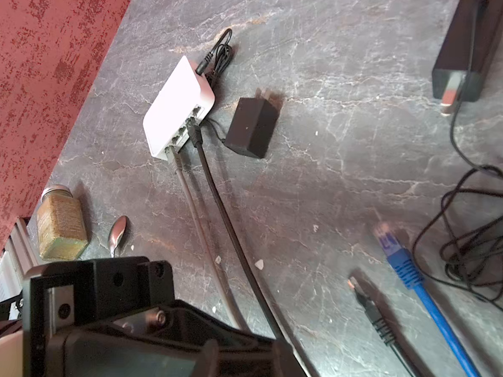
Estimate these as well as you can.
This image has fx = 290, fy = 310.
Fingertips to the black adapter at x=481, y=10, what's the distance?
Approx. 22.8 centimetres.
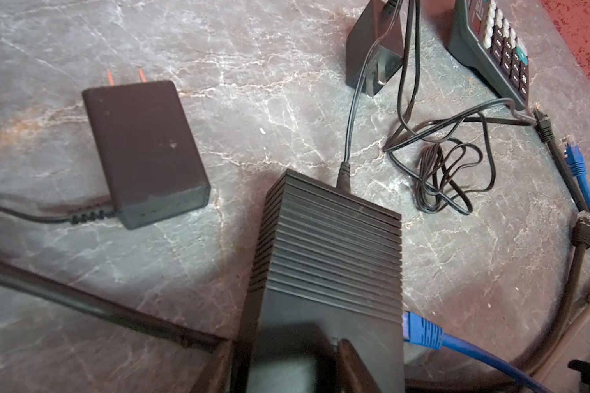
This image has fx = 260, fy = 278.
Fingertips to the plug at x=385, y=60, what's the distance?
Approx. 17.8 centimetres.
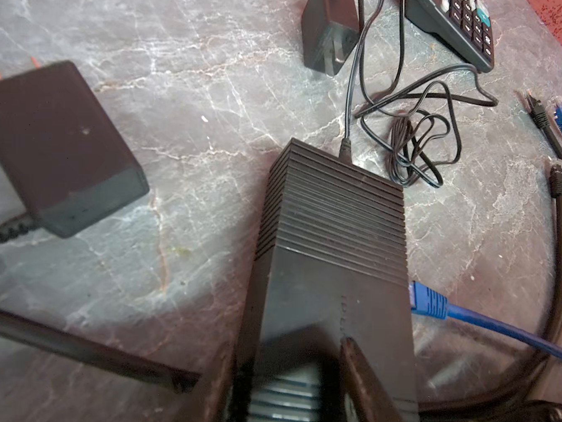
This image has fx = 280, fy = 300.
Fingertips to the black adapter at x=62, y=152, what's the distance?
Approx. 9.8 centimetres.
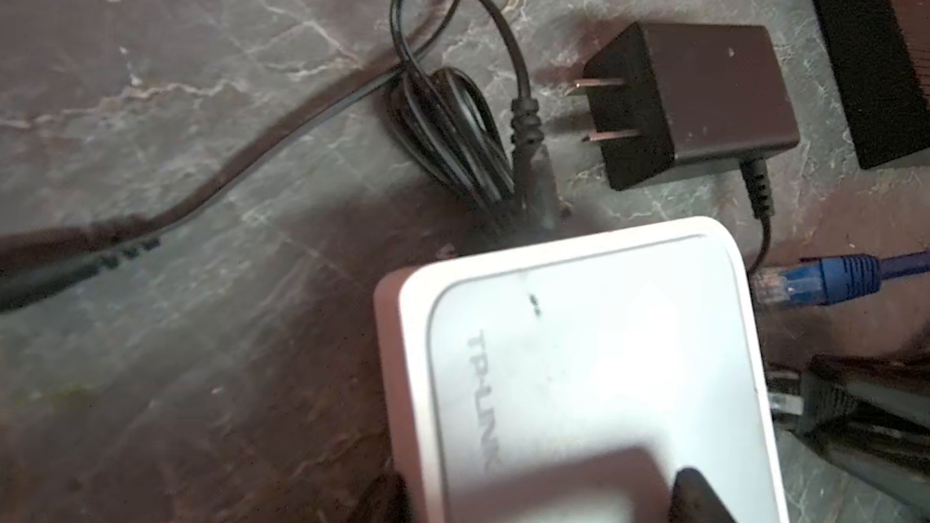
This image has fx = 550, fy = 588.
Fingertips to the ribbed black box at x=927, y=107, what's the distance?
Approx. 17.9 centimetres.
